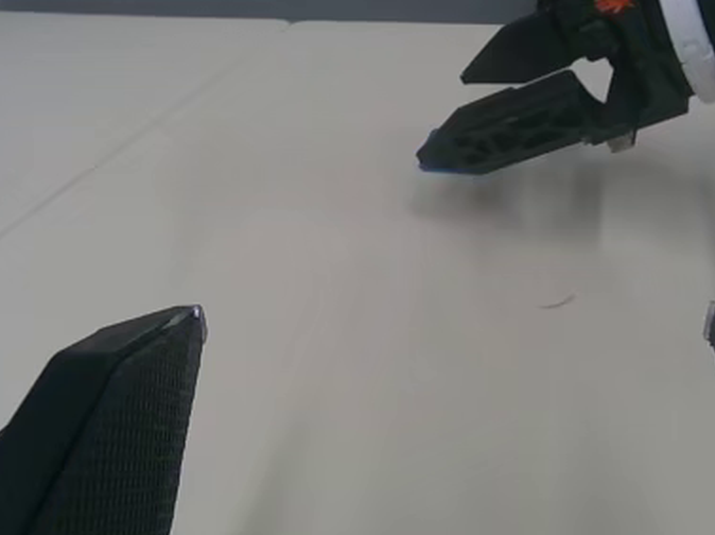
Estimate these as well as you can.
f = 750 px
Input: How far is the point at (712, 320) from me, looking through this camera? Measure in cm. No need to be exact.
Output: 10 centimetres
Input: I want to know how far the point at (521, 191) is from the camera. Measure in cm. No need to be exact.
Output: 33 centimetres
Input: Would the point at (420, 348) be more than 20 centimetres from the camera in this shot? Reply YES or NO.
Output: YES
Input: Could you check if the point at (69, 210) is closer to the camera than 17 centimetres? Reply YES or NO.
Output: NO
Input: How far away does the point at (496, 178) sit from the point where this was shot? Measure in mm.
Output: 343 millimetres
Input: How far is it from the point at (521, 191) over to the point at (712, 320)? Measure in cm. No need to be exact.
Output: 24 centimetres
